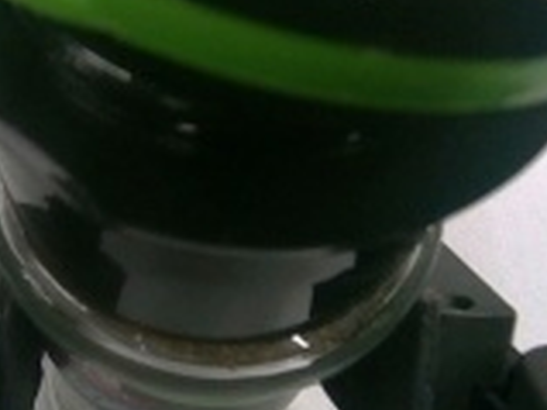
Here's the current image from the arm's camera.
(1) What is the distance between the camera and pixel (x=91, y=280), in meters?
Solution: 0.060 meters, roughly.
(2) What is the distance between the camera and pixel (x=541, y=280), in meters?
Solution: 0.159 meters, roughly.
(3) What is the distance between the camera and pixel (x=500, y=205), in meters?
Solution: 0.166 meters, roughly.
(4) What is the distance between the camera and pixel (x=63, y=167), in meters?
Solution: 0.048 meters, roughly.
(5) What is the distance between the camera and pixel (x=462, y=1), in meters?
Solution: 0.044 meters, roughly.
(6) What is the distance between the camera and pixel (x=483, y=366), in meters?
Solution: 0.079 meters, roughly.
